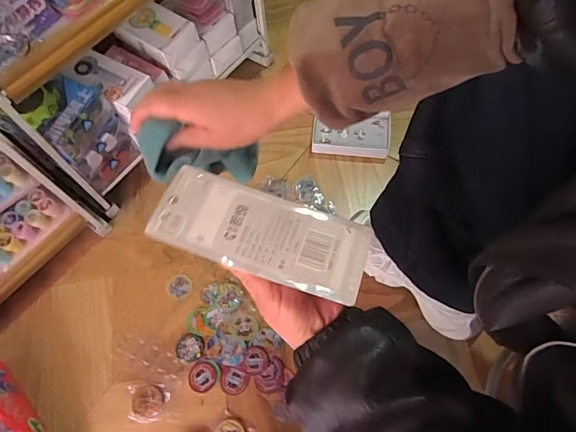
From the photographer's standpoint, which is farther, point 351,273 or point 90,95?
point 90,95

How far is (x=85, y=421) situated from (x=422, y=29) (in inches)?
27.34

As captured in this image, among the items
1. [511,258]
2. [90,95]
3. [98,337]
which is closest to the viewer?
[511,258]

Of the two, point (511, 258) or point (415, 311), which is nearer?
point (511, 258)

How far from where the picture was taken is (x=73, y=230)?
27.02 inches

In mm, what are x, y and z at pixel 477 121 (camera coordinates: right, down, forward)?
(169, -84, 365)

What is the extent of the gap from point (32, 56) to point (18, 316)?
0.435 metres

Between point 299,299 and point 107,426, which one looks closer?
point 299,299

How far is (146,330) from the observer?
68.3 cm

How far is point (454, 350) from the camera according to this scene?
0.650 m

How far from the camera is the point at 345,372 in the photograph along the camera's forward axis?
31.7 centimetres

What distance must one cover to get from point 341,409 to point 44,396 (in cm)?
56.0

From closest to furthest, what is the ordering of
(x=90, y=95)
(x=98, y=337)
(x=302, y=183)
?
(x=90, y=95), (x=98, y=337), (x=302, y=183)

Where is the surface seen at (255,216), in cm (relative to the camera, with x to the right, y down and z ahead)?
(-2.9, 0.0, 36.2)

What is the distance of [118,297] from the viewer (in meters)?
0.703

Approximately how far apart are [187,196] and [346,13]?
19.6 centimetres

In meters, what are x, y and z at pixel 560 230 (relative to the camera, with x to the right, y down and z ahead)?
(0.139, 0.007, 0.209)

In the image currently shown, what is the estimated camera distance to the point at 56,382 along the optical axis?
656mm

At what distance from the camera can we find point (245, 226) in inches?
13.98

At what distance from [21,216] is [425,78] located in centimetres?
63.5

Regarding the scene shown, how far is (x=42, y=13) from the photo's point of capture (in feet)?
1.703

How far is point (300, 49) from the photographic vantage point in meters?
0.308

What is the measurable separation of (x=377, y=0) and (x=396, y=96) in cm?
7.1
